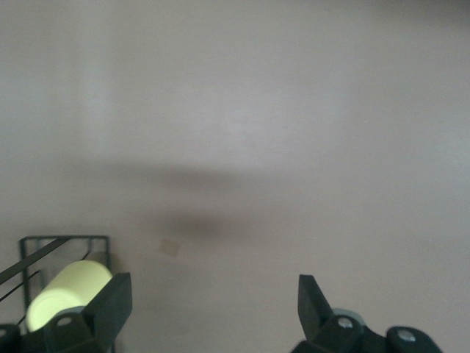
(1) Along the approach direction, how far is the yellow cup past the fingertips?
Solution: about 17.2 centimeters
(2) In the picture from the camera on the wrist, what's the up/down difference between the yellow cup and the gripper's direction line?
Solution: down: 8.6 centimeters
(3) What lateral offset separates the yellow cup from the gripper's fingertips?
Solution: left: 17.7 centimeters
